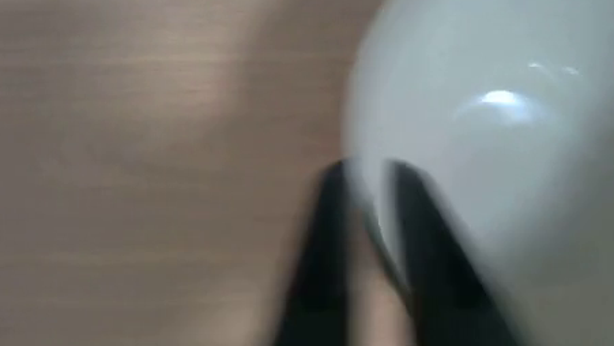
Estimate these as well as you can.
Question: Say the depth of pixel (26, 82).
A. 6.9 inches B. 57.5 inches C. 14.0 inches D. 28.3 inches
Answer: A

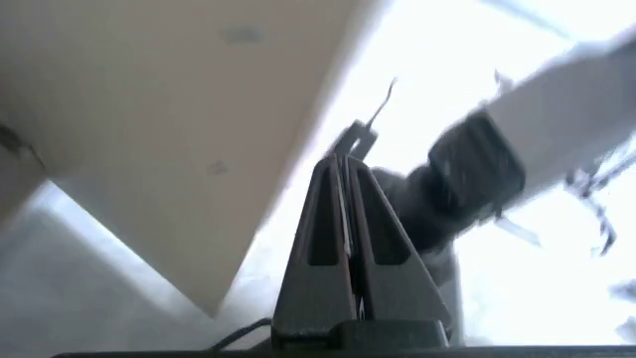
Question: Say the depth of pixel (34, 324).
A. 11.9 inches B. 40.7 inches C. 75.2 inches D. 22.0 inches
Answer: D

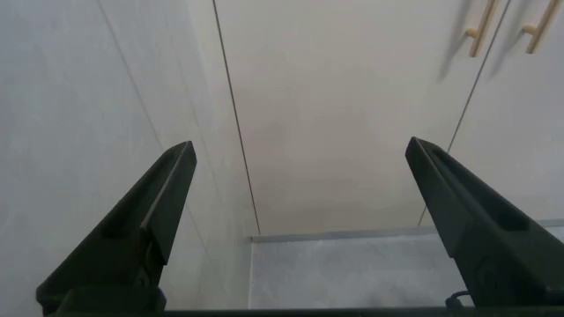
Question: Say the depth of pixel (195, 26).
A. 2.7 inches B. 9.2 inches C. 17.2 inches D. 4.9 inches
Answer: C

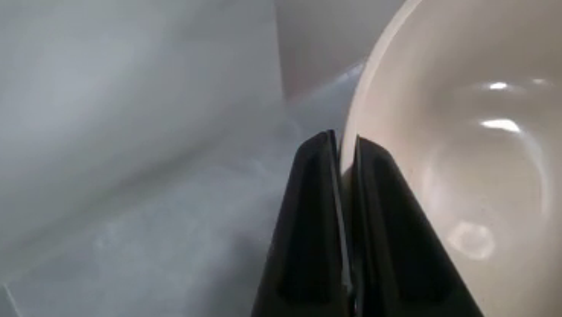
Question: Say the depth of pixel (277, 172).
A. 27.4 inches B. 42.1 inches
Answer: A

